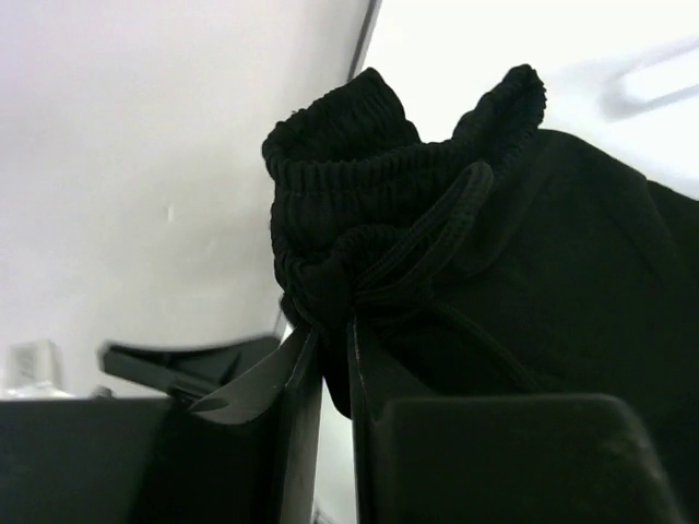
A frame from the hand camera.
(1) Say the depth of the spot at (x=596, y=98).
Solution: Approx. 14.7 in.
(2) Say the depth of the spot at (x=234, y=245).
Solution: Approx. 21.7 in.
(3) Say the depth of the spot at (x=50, y=102).
Solution: Approx. 14.4 in.
(4) Say the depth of the spot at (x=164, y=319).
Solution: Approx. 20.0 in.
